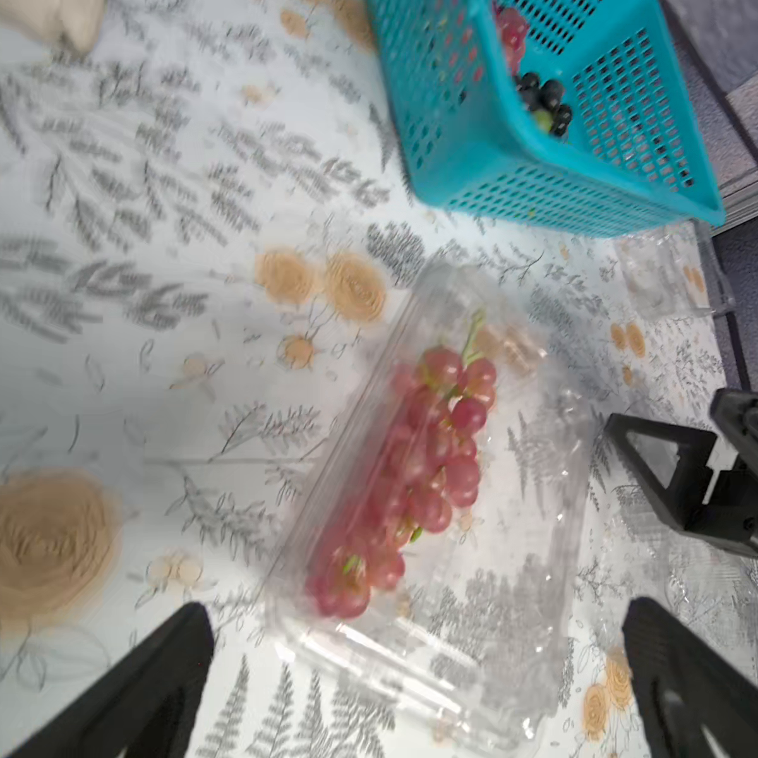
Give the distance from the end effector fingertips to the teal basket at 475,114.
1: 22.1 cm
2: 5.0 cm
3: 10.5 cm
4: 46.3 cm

1

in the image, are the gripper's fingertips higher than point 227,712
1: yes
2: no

1

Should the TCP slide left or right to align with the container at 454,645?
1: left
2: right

2

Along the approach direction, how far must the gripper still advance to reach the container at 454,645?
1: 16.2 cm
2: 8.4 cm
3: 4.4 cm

2

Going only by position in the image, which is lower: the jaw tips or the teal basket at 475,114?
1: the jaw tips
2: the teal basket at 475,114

1

